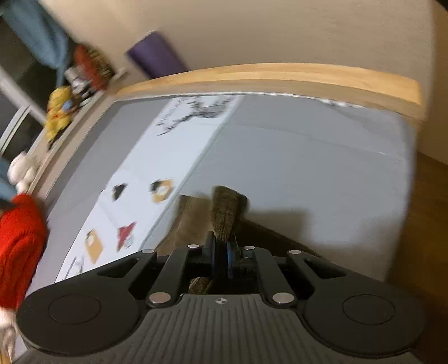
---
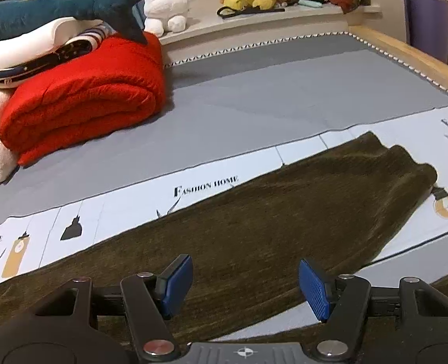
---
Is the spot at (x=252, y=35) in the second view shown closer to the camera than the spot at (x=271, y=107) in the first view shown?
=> No.
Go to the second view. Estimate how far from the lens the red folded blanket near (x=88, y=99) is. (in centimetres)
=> 74.3cm.
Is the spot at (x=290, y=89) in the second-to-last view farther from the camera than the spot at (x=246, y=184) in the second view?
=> No.
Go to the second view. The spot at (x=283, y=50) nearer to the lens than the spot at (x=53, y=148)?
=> No.
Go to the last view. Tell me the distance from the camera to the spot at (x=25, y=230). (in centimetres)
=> 58.5cm.
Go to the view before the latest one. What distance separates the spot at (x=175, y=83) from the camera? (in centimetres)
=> 63.1cm.
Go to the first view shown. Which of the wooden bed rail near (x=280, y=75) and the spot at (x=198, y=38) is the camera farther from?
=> The spot at (x=198, y=38).
